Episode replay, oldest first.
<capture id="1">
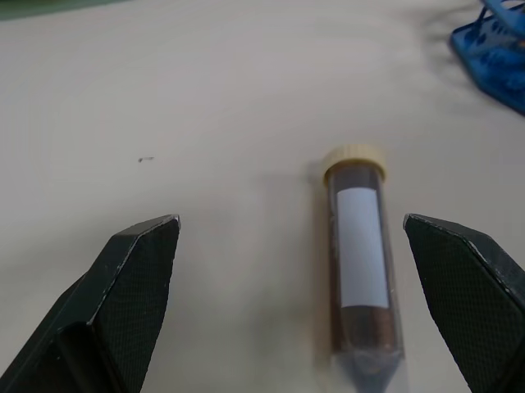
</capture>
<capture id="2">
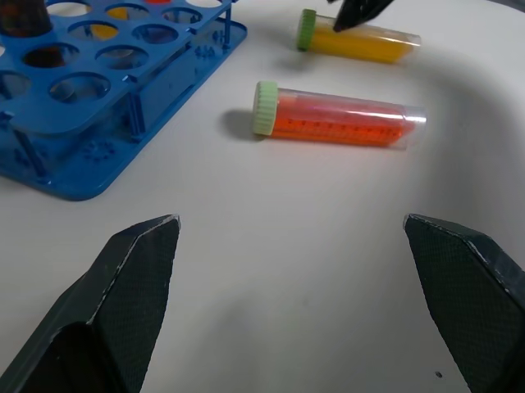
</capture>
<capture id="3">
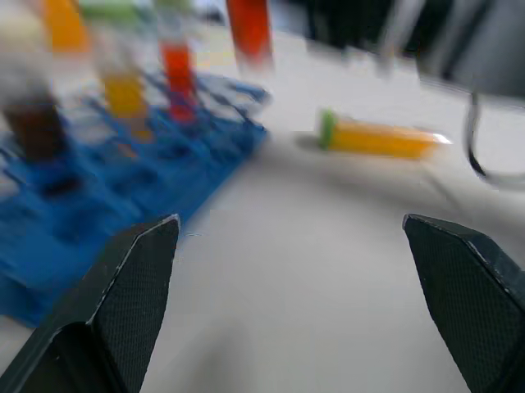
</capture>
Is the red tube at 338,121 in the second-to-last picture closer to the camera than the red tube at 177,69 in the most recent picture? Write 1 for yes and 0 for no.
1

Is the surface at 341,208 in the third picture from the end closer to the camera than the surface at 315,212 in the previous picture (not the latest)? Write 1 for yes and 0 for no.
1

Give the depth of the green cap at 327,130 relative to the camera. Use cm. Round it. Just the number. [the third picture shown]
30

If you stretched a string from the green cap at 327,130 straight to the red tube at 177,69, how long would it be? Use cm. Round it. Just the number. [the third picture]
14

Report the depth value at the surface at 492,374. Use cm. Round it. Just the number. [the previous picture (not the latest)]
6

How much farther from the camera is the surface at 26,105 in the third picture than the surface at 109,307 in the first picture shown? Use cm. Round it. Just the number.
11

